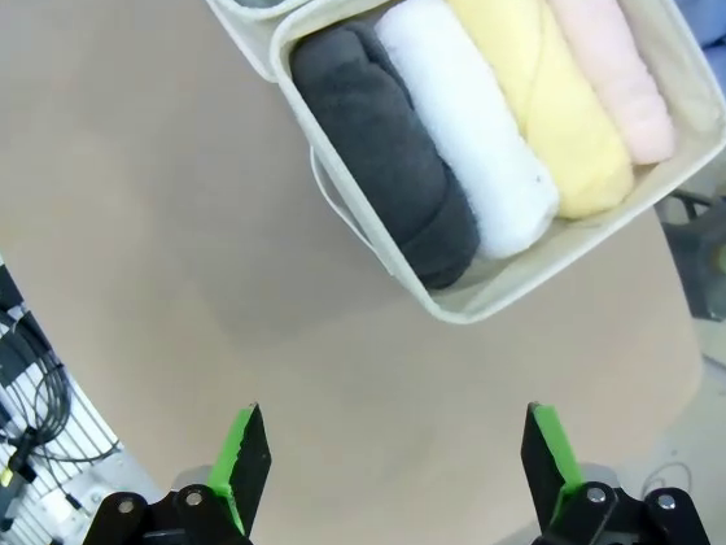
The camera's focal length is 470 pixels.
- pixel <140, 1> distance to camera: 35.8 centimetres
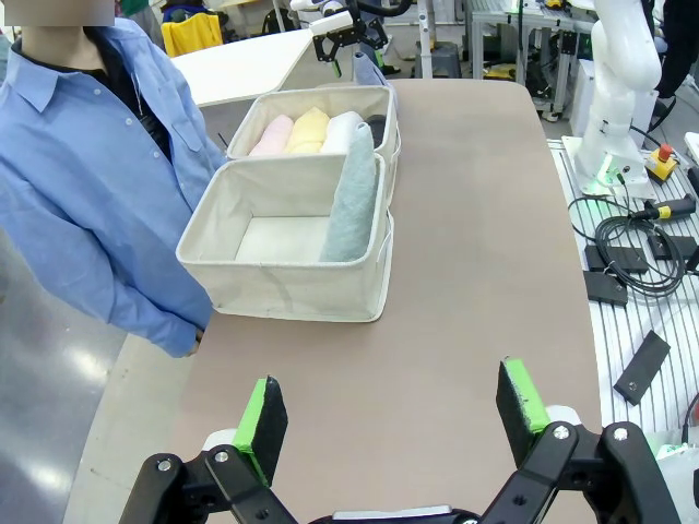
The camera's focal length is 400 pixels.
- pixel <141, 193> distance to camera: 60.0 centimetres
